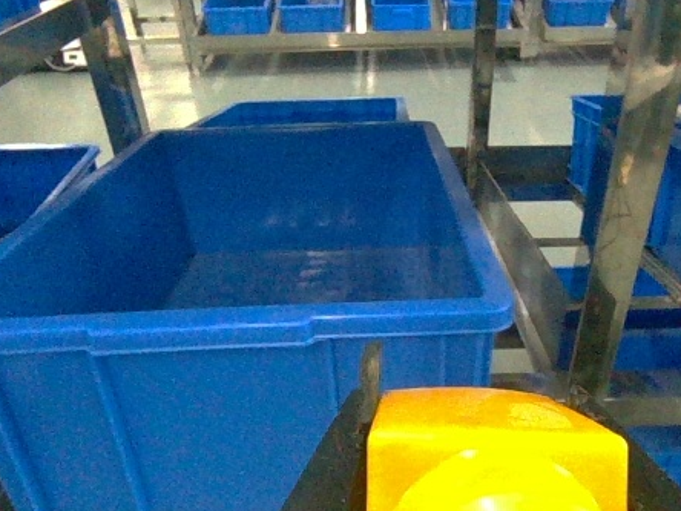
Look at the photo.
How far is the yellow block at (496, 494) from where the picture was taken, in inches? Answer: 2.5
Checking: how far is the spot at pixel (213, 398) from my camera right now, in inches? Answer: 14.9
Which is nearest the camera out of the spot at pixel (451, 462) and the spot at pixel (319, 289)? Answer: spot at pixel (451, 462)
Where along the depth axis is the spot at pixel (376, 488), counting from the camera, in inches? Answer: 2.7
